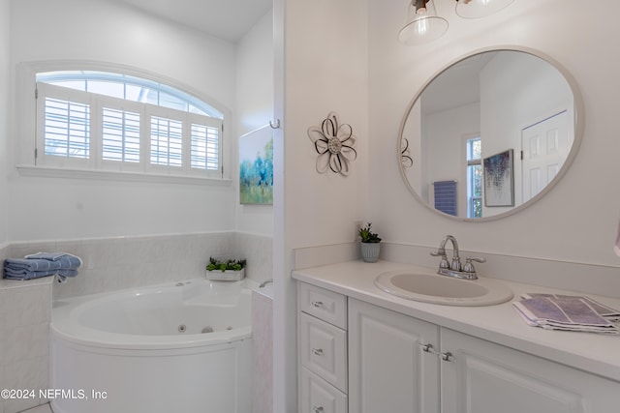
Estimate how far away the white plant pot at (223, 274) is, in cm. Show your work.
Opposite edges: (206, 276), (245, 274)
Physical size ≈ 40.3 cm
Size in pixels = √((245 − 206)² + (276 − 274)²) = 39 px
Focal length ≈ 270 px
Distance = focal length × physical size ÷ size in pixels = 270 × 40.3 ÷ 39 = 279.0 cm
